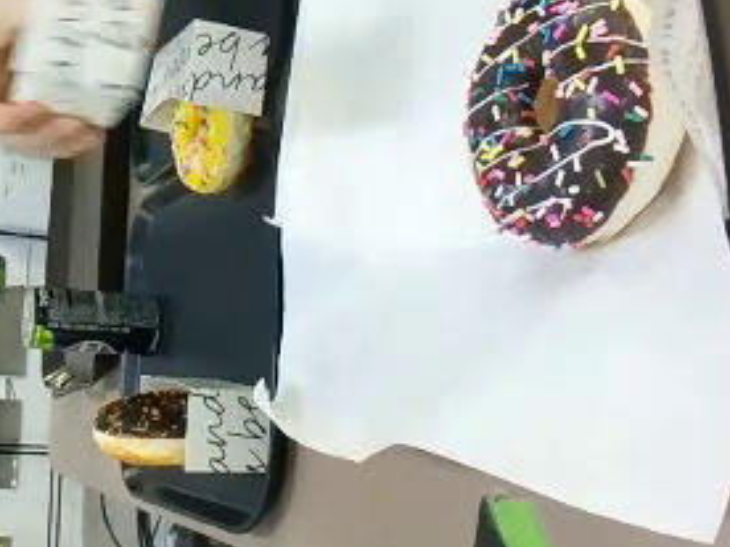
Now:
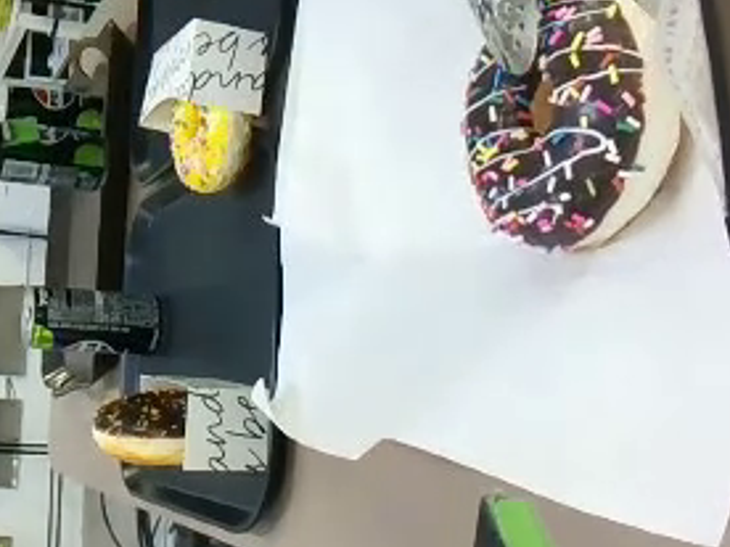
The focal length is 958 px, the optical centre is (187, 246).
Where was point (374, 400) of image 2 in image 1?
[375, 403]
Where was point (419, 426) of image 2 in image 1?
[422, 428]
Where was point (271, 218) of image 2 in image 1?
[271, 218]
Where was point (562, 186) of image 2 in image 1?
[570, 179]
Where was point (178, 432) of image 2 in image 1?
[179, 432]
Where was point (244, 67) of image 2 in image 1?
[245, 67]
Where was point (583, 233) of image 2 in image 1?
[592, 227]
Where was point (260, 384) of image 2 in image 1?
[261, 384]
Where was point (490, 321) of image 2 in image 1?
[491, 321]
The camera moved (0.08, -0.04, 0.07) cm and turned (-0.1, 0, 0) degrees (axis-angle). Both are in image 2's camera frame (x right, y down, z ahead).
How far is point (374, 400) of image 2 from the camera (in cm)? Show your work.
Same point in image 1: (375, 403)
Lens distortion: small
With the camera's turn undone = (375, 403) rotated by (0.1, 0, 0) degrees = (375, 401)
Disparity in x = 375 - 374 = 1 px, too small to triangulate
Depth ≈ 46.0 cm
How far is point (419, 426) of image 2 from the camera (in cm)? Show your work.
Same point in image 1: (422, 428)
Lens distortion: too large to triangulate
Depth ≈ 42.9 cm
